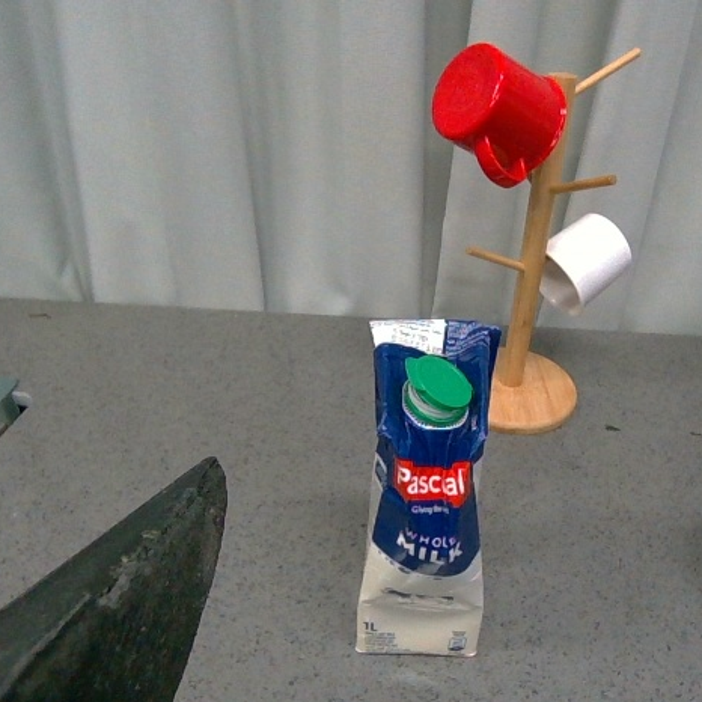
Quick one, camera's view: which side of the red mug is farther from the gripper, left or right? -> right
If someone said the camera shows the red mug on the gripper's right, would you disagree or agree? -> agree
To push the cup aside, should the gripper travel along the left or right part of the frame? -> right
